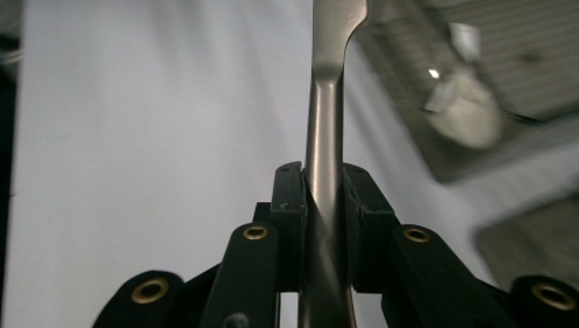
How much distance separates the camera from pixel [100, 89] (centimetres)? approx. 22.6 centimetres
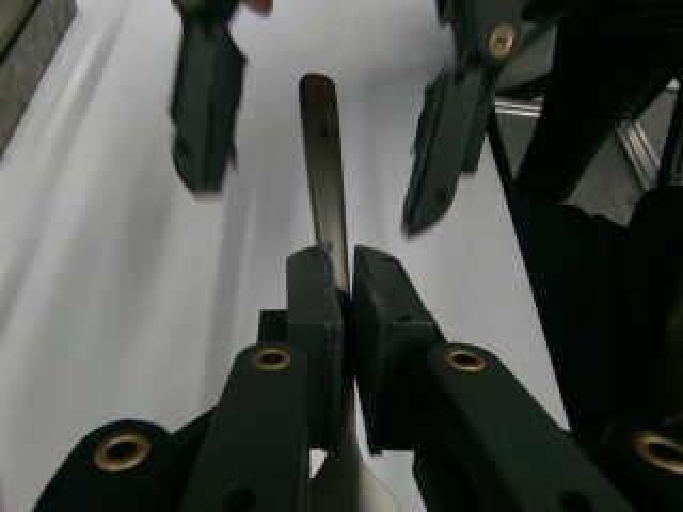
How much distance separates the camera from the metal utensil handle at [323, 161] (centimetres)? approx. 11.4 centimetres
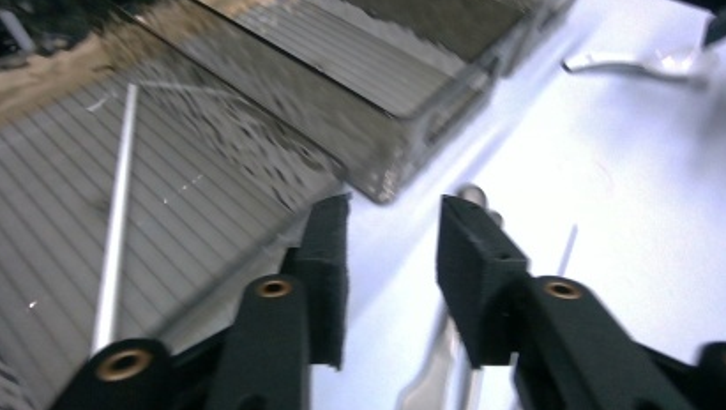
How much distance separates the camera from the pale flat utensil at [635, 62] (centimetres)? approx. 35.5 centimetres
